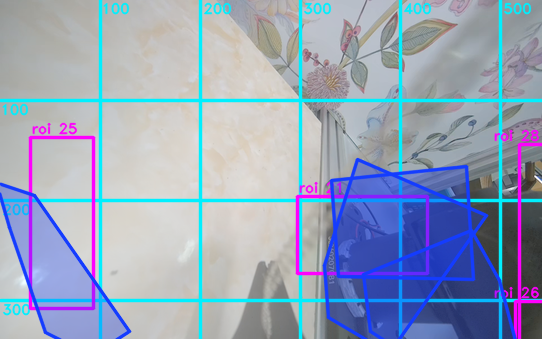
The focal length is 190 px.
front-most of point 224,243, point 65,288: point 65,288
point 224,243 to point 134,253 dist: 48 millimeters
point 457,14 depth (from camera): 285 millimeters
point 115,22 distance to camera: 137 millimeters
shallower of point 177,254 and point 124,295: point 124,295
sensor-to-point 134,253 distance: 89 millimeters
